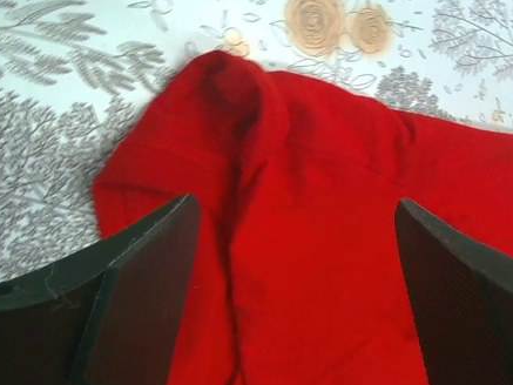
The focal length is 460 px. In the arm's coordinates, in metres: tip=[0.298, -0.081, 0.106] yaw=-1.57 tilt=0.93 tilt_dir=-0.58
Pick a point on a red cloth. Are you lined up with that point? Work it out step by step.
Red cloth: pixel (297, 336)
Spot straight below the gripper: (196, 173)
Offset right in the picture ≈ 0.063 m
Offset up in the picture ≈ -0.104 m
Picture right, in the arm's axes = (cos(yaw), sin(yaw)) = (cos(-1.57), sin(-1.57)) = (0.001, -1.000)
Picture up, in the arm's axes = (-sin(yaw), cos(yaw)) = (1.000, 0.001)
Move = offset right * picture right + offset up * picture up = 0.063 * (0.001, -1.000) + (-0.104) * (1.000, 0.001) = (-0.104, -0.063) m
Goal = tip + move = (0.298, -0.081) + (-0.104, -0.063) = (0.194, -0.144) m
Distance to move = sqrt((-0.104)^2 + (-0.063)^2) = 0.122 m
Lined up (within 0.02 m)? 0.122 >= 0.02, so no
